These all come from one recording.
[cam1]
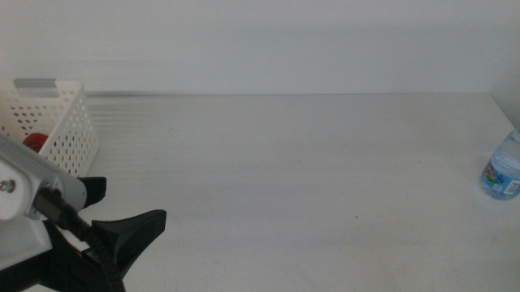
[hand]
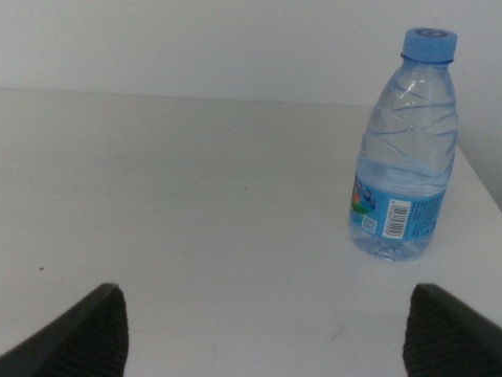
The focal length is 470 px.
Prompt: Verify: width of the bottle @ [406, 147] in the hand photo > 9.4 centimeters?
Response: No

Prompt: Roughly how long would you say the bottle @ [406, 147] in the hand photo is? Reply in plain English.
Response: The longest measurement of the bottle @ [406, 147] in the hand photo is around 16.4 centimeters.

